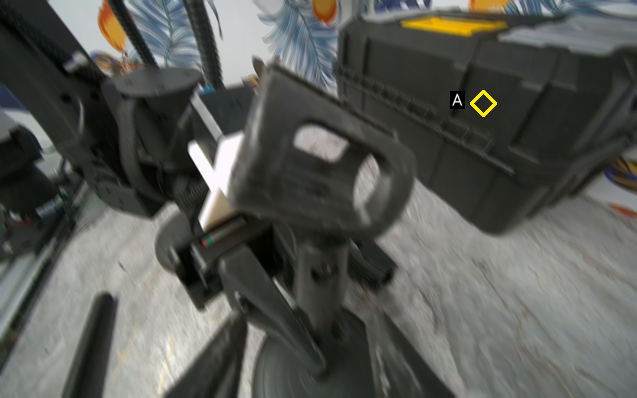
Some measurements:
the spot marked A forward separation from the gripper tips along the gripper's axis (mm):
185
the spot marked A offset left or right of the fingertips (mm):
179 to the right
